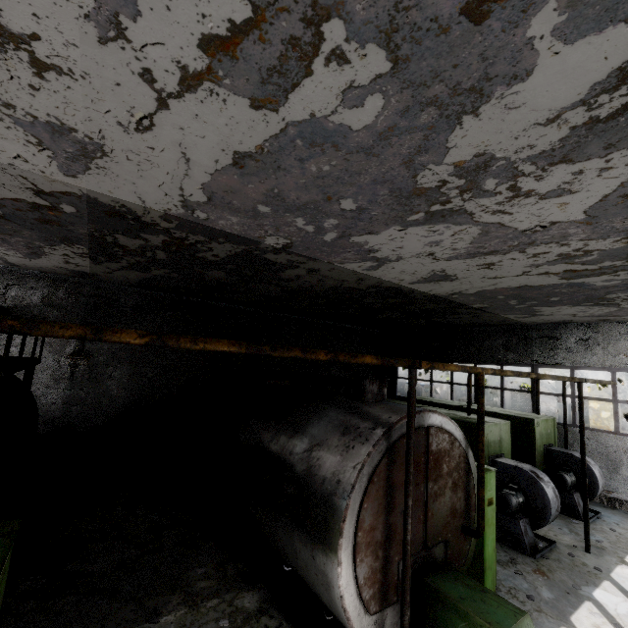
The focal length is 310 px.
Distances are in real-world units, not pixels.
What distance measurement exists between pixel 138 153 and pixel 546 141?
4.80m

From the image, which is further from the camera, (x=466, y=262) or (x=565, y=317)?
(x=565, y=317)

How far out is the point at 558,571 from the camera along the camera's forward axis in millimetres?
7402

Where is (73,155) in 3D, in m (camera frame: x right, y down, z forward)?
(-3.25, -2.14, 4.24)

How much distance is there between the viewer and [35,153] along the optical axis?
4.26 m

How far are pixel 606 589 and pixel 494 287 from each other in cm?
722

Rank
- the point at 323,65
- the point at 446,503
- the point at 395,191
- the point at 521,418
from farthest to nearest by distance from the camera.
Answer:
the point at 521,418 → the point at 446,503 → the point at 395,191 → the point at 323,65

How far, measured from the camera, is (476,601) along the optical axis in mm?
4348

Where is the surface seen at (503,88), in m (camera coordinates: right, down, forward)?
(1.67, -1.98, 2.75)

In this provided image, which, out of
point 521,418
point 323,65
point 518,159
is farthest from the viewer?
point 521,418

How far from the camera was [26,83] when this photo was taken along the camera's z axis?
3111 mm

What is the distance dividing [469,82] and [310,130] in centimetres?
156

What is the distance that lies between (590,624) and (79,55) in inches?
442

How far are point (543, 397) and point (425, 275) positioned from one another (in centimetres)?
3380

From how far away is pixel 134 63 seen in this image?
110 inches

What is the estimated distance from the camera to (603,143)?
10.8 feet

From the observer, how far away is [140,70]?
2855mm

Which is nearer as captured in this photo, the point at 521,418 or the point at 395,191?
the point at 395,191

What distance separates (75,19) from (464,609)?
758 centimetres

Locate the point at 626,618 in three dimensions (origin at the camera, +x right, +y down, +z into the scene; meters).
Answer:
(6.04, 5.89, 6.07)

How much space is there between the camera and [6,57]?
112 inches

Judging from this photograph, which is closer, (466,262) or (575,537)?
(466,262)

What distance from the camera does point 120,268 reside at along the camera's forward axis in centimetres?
1016
